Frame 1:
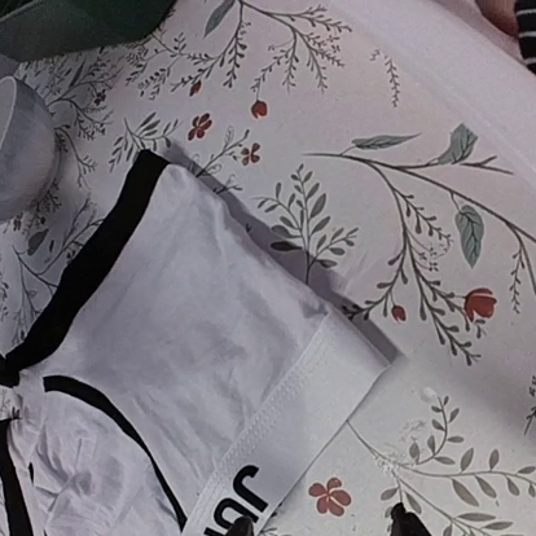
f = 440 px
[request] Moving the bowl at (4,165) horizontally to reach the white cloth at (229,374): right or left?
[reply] right
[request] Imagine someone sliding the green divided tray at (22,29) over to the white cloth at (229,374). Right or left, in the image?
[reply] right
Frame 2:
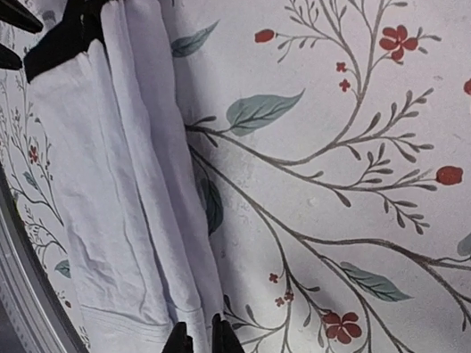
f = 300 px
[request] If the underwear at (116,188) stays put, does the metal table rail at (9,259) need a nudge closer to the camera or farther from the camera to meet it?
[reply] closer
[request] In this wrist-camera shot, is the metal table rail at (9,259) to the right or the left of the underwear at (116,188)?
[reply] left
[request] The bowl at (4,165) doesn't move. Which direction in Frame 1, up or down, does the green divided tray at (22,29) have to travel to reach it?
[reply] down
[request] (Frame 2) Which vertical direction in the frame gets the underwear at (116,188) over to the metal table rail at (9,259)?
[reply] down
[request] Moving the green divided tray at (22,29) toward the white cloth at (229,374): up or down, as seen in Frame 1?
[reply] down
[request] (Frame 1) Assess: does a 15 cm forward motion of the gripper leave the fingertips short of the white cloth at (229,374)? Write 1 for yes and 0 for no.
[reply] 0
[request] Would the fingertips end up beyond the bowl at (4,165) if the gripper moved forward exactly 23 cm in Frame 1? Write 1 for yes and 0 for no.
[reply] 1
